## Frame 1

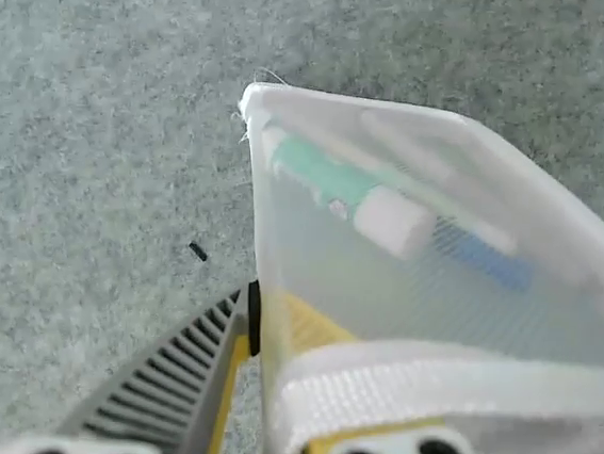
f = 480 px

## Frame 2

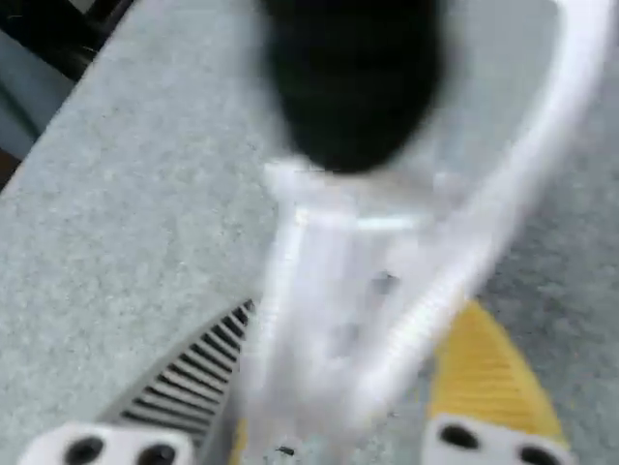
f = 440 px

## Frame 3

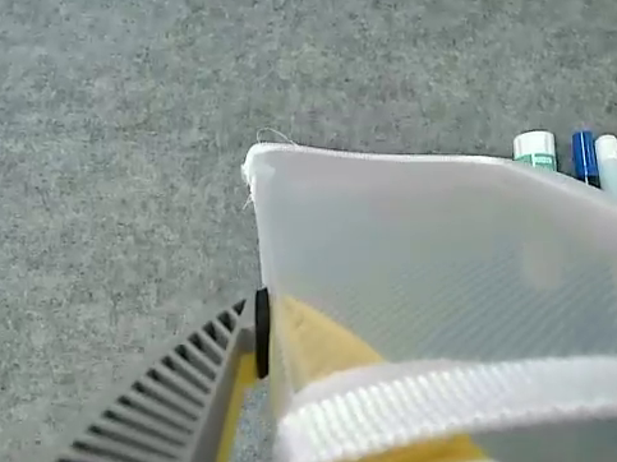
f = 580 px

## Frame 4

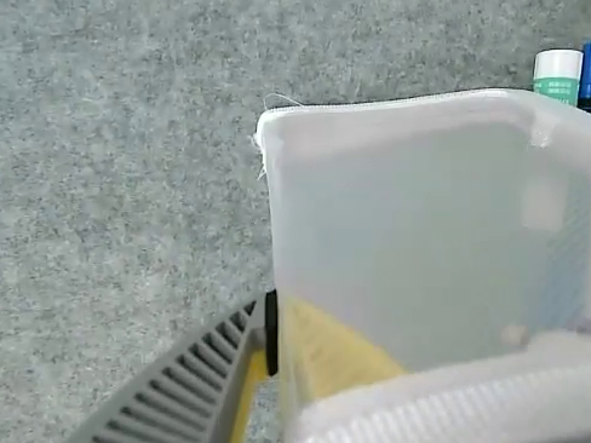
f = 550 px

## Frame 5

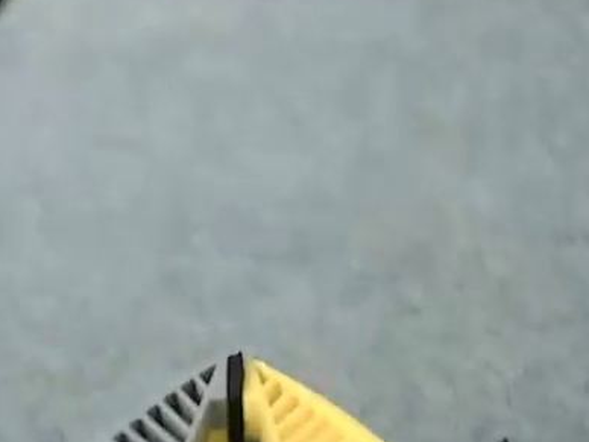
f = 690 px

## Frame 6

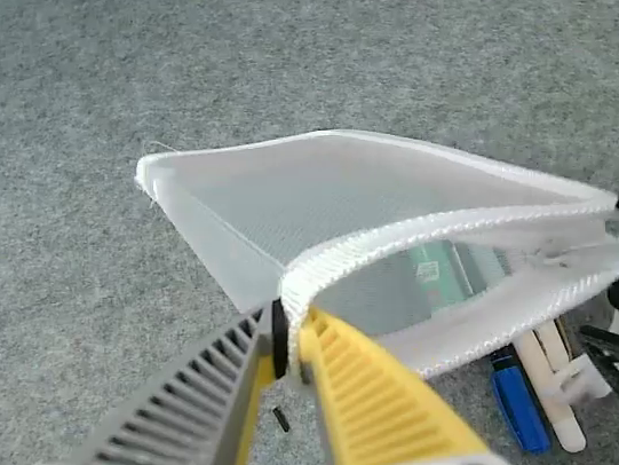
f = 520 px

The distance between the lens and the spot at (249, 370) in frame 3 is 10.0 centimeters.
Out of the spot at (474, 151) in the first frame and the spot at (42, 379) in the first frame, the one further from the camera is the spot at (42, 379) in the first frame.
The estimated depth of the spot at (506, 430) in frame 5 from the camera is 29.7 centimeters.
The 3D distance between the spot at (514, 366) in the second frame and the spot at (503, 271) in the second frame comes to 16.4 centimeters.
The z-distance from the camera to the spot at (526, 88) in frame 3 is 31.2 centimeters.
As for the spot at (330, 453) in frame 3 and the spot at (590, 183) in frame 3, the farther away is the spot at (590, 183) in frame 3.
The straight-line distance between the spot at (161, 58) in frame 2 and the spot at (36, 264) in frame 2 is 22.0 centimeters.
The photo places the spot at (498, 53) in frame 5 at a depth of 44.0 centimeters.
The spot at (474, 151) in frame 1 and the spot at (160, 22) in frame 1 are 18.3 centimeters apart.
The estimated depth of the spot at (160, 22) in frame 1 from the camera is 26.6 centimeters.
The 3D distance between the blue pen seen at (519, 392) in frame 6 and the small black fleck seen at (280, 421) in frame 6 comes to 11.7 centimeters.
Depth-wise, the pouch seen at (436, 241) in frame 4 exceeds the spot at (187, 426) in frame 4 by 11.7 centimeters.
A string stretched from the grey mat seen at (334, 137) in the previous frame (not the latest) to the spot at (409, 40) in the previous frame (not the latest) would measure 9.4 centimeters.
